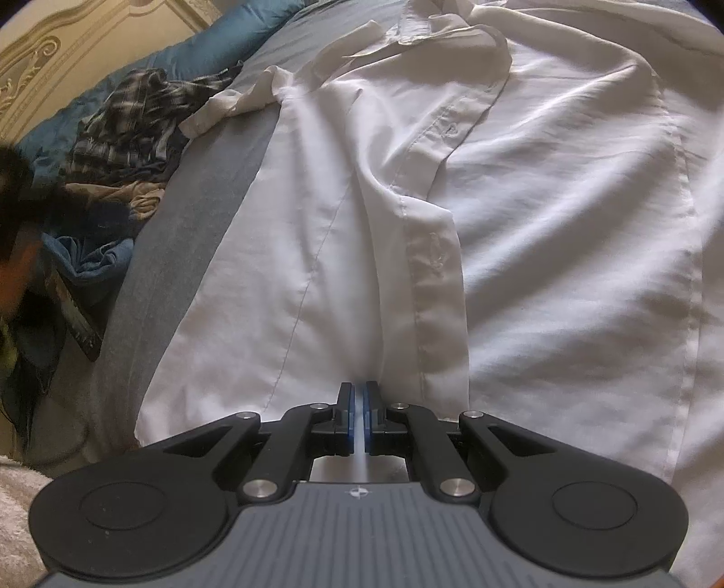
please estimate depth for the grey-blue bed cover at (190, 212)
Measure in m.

It's about 0.354 meters away.

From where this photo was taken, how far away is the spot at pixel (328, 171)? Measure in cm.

The spot at pixel (328, 171) sits about 24.1 centimeters away.

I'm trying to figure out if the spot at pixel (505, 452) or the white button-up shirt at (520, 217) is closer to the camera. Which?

The spot at pixel (505, 452), it seems.

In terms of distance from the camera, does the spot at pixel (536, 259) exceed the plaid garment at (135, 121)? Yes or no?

no

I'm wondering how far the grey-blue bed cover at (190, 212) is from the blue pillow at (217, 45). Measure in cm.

Just about 64.5 centimeters.

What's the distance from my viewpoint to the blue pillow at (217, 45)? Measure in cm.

Estimated at 61.3 centimeters.

